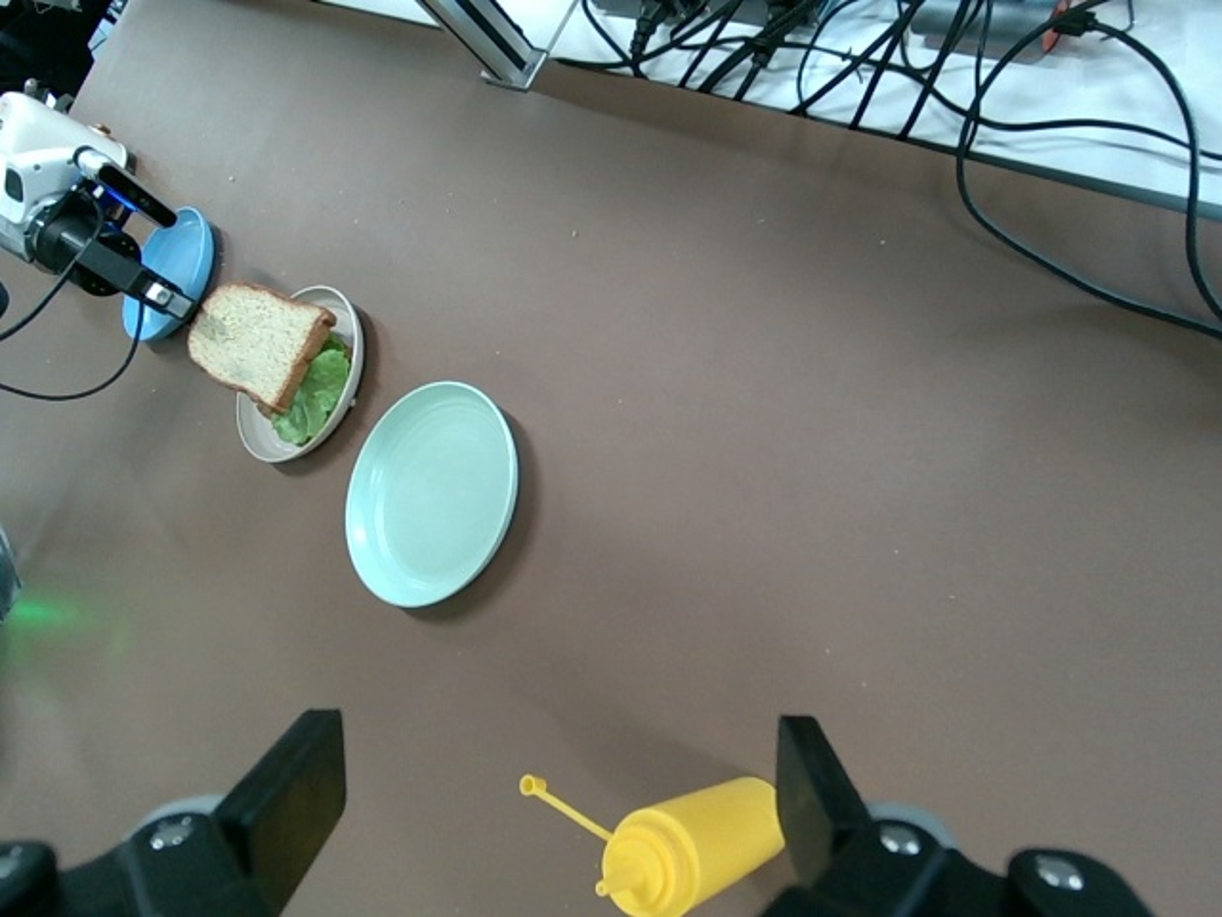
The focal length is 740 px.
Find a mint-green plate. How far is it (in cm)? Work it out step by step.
Location: (434, 476)
Edge pixels: (431, 384), (431, 602)
Span in pixels = 602 - 384 = 218 px
Physical span ≈ 19.6 cm
Depth = focal length × physical span / span in pixels = 740 × 19.6 / 218 = 66.5 cm
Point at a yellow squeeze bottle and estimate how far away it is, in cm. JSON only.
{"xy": [684, 849], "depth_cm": 33.6}
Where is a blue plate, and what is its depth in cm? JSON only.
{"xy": [180, 253], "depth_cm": 102.6}
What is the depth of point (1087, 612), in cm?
39.2
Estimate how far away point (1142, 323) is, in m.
0.412
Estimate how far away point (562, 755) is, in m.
0.536
